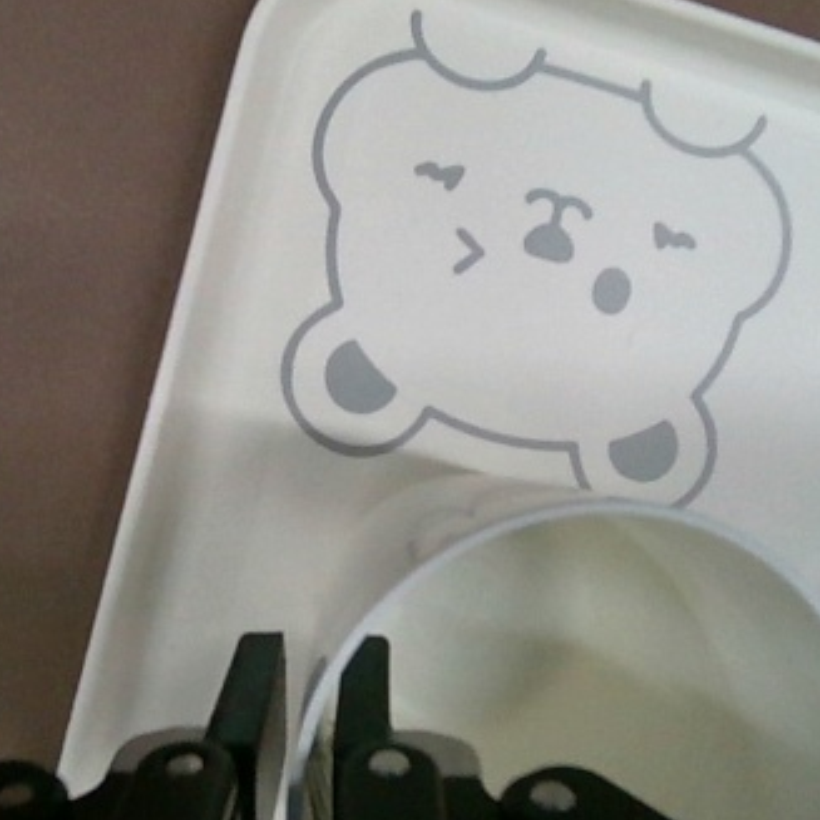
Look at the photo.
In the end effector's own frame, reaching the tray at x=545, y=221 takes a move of 4.6 cm to the right, 8.7 cm up and 4.5 cm forward.
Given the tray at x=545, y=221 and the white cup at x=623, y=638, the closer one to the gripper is the white cup.
